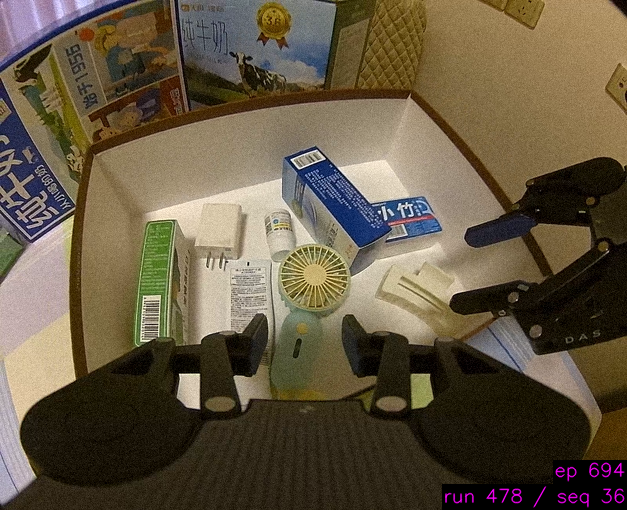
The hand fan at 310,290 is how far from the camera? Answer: 244 millimetres.
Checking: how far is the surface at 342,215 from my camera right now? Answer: 245 millimetres.
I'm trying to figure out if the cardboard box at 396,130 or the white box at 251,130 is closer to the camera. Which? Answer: The white box.
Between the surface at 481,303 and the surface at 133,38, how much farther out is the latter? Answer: 34 millimetres.
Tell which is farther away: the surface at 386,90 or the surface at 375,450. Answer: The surface at 386,90.
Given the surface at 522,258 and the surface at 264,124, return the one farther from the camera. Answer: The surface at 264,124.
